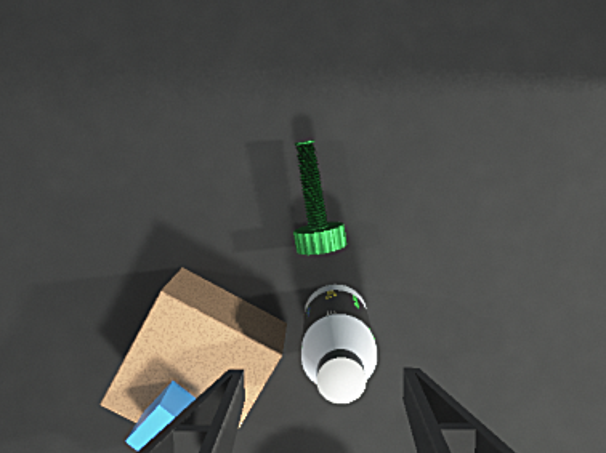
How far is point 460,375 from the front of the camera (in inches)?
17.99

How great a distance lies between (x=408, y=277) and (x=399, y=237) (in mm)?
34

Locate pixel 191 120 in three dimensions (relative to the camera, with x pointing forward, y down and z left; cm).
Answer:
(42.4, -8.0, 8.4)

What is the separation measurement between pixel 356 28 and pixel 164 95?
5.94 inches

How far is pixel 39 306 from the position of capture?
45.5 centimetres

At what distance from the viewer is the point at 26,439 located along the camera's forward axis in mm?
478

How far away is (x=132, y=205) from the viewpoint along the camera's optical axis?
43.7 centimetres

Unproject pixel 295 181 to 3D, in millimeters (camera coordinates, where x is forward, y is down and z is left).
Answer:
(430, -35, 5)

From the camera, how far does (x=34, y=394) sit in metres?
0.47

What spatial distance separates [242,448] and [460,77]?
1.152 feet

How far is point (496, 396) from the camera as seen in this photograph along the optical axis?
0.46 metres

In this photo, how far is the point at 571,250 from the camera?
43.4 centimetres

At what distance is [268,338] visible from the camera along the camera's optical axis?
0.40 metres

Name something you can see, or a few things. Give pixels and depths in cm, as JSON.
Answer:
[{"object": "bolt", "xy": [318, 229], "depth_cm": 40.9}, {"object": "bottle", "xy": [337, 343], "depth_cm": 35.0}, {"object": "box", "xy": [196, 346], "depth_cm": 39.1}]

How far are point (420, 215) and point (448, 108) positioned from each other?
8.4cm
